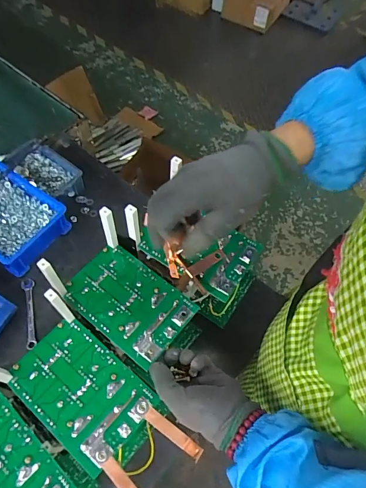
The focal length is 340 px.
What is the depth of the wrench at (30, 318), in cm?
59.4
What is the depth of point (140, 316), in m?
0.467
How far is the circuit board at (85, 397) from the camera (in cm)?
41.6
